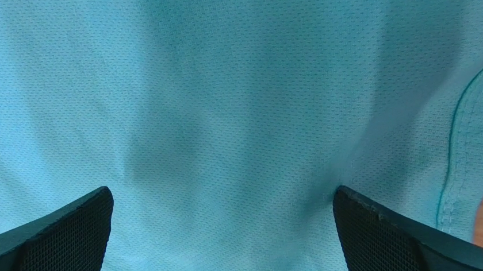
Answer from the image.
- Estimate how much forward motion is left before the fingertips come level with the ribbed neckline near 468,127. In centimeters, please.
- 0.8 cm.
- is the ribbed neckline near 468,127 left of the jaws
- No.
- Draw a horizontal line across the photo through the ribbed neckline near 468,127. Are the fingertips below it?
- Yes.
